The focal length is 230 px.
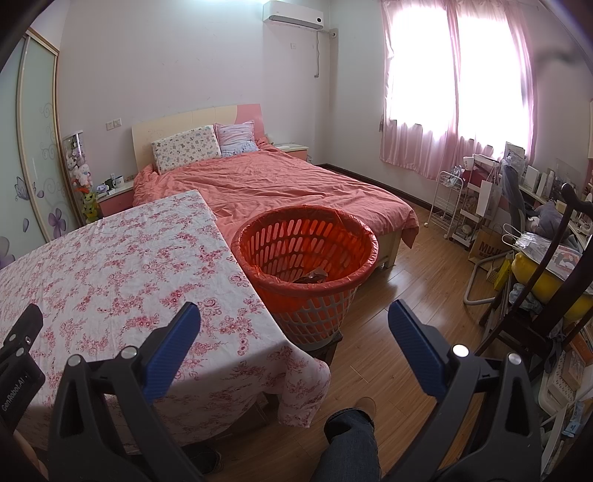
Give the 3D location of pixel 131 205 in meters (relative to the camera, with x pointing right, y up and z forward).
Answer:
(-1.535, 0.345, 1.720)

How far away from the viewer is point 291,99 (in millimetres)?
2574

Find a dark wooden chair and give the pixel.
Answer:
[557, 311]

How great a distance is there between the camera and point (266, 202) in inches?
46.60

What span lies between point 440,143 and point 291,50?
7.090 ft

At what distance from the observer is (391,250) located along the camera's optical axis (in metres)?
1.393

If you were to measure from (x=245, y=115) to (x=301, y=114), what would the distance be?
2.826 ft

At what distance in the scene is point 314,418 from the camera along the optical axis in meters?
0.703

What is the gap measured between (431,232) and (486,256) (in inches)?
23.45

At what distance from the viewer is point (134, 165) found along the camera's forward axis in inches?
73.65

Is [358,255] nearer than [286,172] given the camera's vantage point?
Yes

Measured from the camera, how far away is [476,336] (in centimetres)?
90.3

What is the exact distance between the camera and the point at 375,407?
0.696m

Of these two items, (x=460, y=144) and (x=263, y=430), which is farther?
(x=460, y=144)

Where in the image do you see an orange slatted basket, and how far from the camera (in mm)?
[304,255], 603 mm

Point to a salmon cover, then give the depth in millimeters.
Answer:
[274, 185], 1425 millimeters

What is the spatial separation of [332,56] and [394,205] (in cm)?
279.3

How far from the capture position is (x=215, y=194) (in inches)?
52.18

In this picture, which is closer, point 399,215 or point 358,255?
point 358,255

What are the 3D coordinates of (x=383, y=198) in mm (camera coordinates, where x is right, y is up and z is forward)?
(512, 256, 1236)
